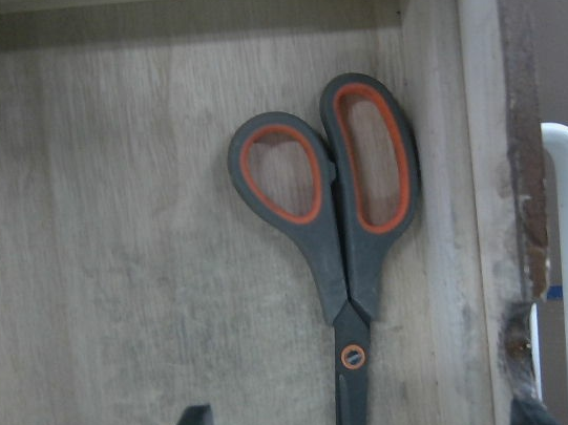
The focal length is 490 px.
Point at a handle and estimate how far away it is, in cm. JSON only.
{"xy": [367, 241], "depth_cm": 20.6}
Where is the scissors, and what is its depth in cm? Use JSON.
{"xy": [344, 247], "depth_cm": 20.7}
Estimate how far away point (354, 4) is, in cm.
20.4
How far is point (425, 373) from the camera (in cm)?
22.1
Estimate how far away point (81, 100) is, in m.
0.200
